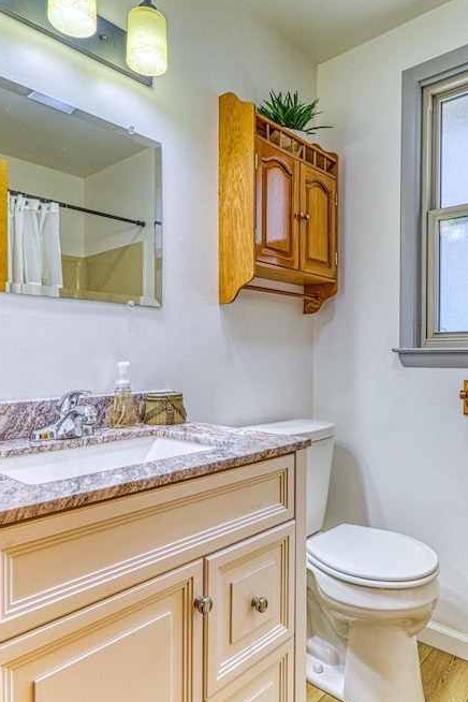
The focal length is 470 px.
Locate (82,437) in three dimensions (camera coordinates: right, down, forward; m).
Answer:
(-0.37, 0.21, 1.20)

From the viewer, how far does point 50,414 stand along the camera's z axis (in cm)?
128

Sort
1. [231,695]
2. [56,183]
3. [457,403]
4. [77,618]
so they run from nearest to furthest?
1. [77,618]
2. [231,695]
3. [56,183]
4. [457,403]

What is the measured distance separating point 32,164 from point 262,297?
97 centimetres

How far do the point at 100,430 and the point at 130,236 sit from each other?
60cm

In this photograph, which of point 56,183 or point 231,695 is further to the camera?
point 56,183

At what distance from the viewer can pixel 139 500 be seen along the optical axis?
825 mm

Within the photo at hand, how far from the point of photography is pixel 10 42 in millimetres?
1211

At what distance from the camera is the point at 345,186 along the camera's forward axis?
2.11m

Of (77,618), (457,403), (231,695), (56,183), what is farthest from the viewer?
(457,403)

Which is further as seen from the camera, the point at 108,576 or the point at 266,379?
the point at 266,379

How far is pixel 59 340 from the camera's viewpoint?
4.34ft

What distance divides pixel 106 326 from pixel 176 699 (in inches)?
36.6

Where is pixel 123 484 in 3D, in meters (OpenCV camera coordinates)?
(-0.18, 0.22, 0.79)

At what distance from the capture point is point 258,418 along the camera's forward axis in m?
1.92

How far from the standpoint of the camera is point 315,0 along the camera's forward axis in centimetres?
178

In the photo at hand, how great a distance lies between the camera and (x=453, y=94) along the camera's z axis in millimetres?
1826

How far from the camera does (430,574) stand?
4.59ft

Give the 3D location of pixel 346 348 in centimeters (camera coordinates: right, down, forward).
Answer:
(52, -2, 211)

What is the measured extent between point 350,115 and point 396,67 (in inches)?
10.4

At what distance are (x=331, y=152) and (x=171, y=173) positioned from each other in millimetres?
921

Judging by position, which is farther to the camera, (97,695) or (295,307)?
(295,307)

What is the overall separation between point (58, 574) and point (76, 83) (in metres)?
1.27
